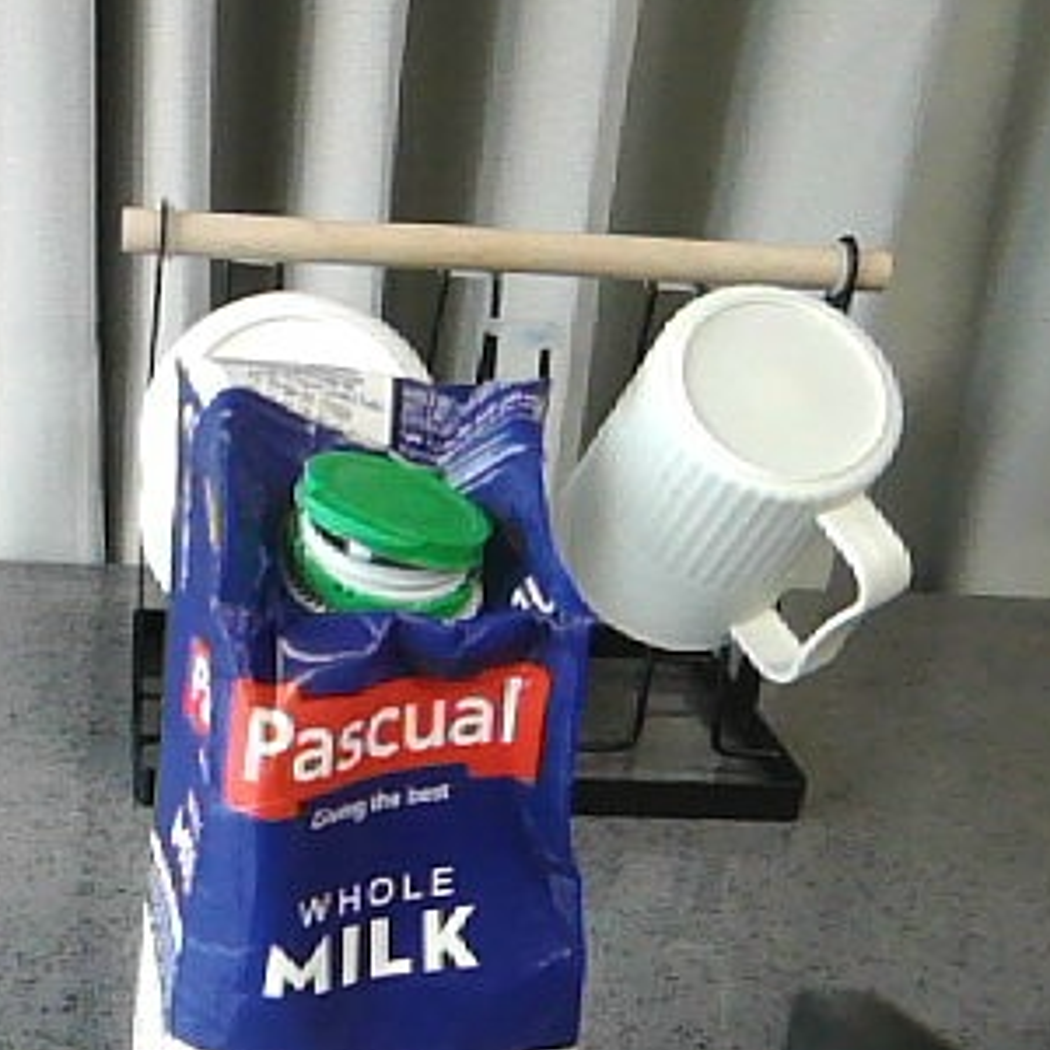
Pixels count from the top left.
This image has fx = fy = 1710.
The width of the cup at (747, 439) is 9.8 cm.
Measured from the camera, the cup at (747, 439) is 49.3 cm away.
